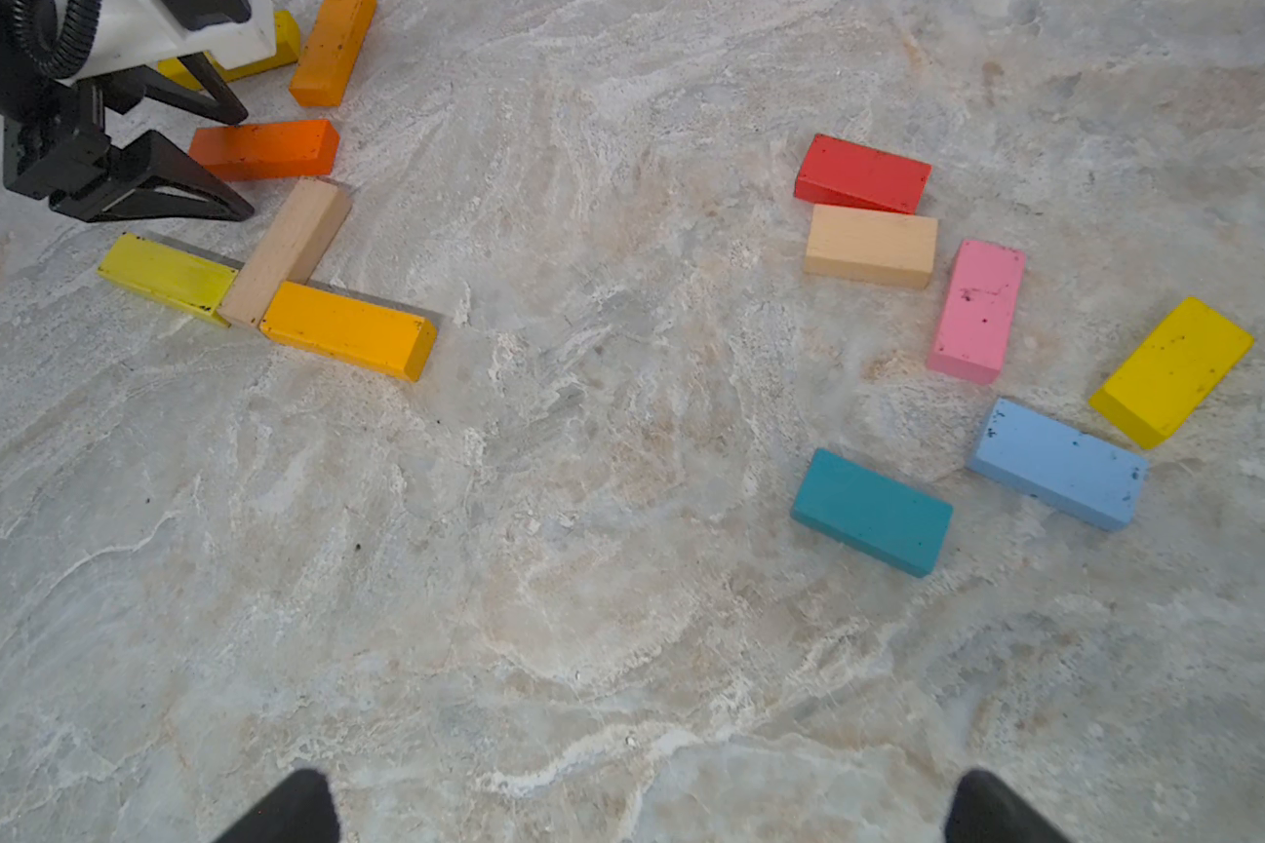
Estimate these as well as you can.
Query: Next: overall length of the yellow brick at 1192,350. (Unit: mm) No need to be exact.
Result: 65 mm.
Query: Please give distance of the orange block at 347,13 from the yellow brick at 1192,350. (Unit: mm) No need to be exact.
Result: 500 mm.
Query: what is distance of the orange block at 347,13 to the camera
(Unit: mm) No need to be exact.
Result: 422 mm.
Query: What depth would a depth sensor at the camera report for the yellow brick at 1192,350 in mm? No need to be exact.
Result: 280 mm.
